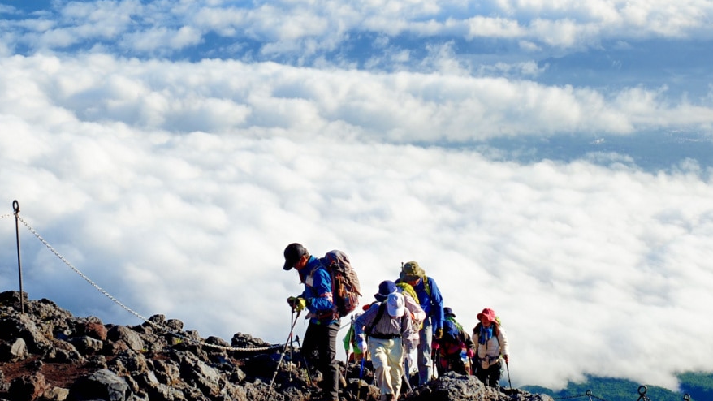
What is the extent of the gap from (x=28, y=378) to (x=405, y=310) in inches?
199

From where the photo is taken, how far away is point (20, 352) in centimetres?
1078

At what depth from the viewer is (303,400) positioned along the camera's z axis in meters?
12.0

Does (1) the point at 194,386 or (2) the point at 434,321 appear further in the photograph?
(2) the point at 434,321

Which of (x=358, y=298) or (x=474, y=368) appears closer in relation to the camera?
(x=358, y=298)

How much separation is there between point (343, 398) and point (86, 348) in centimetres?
360

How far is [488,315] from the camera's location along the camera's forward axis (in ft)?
49.2

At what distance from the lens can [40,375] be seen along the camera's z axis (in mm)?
9638

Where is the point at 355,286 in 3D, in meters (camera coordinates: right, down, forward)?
(-0.02, 1.20, 12.28)

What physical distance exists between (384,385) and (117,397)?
4.24m

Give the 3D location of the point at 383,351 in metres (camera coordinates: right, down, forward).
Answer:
(0.37, 2.09, 12.13)

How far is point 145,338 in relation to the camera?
533 inches

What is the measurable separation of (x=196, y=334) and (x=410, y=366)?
14.2ft

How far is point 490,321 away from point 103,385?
759 cm

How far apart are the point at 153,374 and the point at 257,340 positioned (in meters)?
6.76

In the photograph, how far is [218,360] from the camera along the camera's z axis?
13071mm

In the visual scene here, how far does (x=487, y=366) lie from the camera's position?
15.1 m

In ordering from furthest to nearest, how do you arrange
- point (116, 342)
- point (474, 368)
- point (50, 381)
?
point (474, 368) > point (116, 342) > point (50, 381)

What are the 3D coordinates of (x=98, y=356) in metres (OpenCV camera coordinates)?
(-3.33, 2.02, 11.24)

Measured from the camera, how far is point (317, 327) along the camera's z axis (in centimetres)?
1246

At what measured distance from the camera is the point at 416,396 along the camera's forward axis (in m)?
12.3

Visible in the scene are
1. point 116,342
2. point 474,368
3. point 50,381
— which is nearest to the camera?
point 50,381

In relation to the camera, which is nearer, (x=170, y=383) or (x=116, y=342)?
(x=170, y=383)
